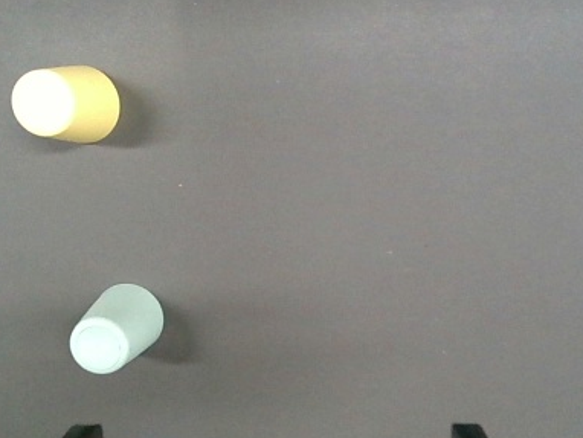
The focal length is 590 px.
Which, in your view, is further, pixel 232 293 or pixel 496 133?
pixel 232 293

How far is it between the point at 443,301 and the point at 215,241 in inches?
9.57

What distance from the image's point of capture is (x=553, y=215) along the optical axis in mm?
584

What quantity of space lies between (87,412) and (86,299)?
5.21 inches

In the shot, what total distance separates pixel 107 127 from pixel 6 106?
11.0cm

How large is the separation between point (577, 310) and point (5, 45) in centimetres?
63.6

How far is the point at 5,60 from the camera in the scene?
59.2cm

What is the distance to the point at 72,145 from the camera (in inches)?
23.75

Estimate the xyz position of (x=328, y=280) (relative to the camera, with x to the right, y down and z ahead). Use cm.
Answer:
(3.9, 6.4, 61.1)

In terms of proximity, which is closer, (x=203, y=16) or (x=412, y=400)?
(x=203, y=16)

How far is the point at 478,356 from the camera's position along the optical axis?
61.5 centimetres

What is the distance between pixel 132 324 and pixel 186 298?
2.86 inches

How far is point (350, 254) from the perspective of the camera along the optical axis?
0.604 m

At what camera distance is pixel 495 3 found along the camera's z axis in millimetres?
553

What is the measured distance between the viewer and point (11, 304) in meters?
0.638

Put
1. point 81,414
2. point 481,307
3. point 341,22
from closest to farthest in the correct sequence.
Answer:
point 341,22 → point 481,307 → point 81,414

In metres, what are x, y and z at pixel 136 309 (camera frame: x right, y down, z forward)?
(-0.155, 0.091, 0.593)

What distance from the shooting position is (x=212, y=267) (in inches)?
24.28

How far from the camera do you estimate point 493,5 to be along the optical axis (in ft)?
1.816

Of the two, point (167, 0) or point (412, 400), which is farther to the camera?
point (412, 400)

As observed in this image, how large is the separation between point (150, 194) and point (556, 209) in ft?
1.343

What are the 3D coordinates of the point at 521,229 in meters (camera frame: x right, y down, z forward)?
(0.231, 0.011, 0.589)

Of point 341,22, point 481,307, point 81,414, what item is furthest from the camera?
point 81,414
